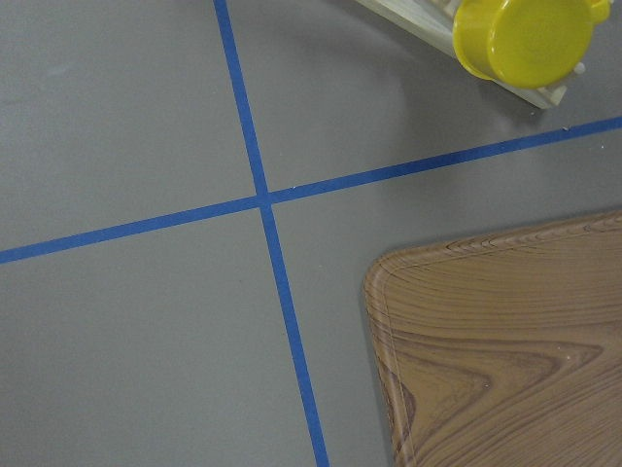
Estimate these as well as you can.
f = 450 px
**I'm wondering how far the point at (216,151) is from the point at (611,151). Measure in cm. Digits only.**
33.9

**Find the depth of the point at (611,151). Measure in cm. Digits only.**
38.8

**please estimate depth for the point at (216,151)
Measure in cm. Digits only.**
37.6

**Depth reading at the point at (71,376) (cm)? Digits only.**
36.7

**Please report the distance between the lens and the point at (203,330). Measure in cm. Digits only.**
37.2

